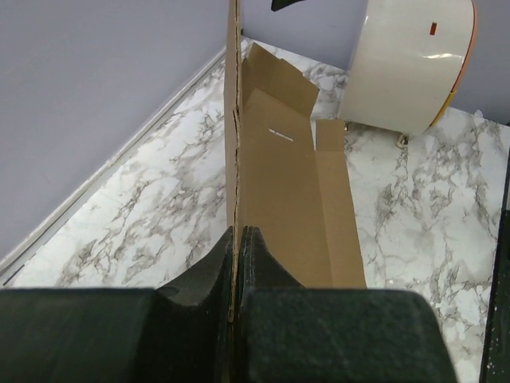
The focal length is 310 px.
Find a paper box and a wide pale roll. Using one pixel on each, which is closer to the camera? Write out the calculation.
Paper box: pixel (287, 199), depth ≈ 46.1 cm
Wide pale roll: pixel (406, 68), depth ≈ 50.9 cm
Depths: 46.1 < 50.9
Closer: paper box
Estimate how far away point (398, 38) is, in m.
0.496
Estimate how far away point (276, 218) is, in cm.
43.1
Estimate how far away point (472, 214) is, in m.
0.590
